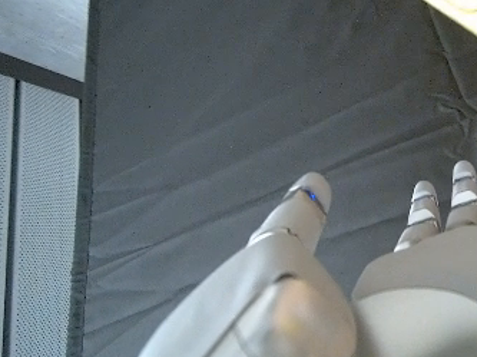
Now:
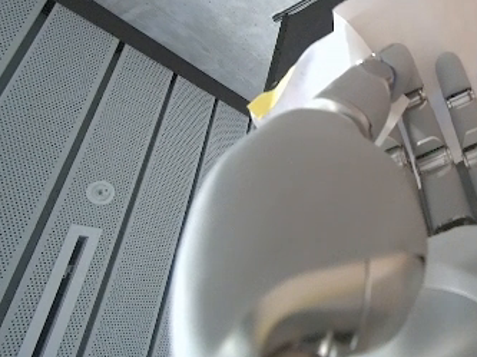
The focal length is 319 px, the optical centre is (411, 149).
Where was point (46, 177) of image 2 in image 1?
out of view
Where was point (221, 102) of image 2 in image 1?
[26, 84]
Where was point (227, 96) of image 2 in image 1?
[32, 75]
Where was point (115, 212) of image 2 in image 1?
out of view
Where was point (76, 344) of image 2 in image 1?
out of view
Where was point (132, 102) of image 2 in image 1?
out of view
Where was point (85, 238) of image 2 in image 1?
out of view
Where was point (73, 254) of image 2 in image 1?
out of view
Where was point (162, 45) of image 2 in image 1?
out of view
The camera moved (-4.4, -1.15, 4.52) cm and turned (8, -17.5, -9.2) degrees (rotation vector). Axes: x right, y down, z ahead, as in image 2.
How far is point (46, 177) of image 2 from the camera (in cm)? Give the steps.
Match in image 1: out of view, so can't triangulate
Depth by eye ≈ 93.7 cm
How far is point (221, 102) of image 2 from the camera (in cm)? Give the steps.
Match in image 1: (26, 84)
Lens distortion: small, but non-square pixels can throw off triangulation
Depth by eye ≈ 143.7 cm
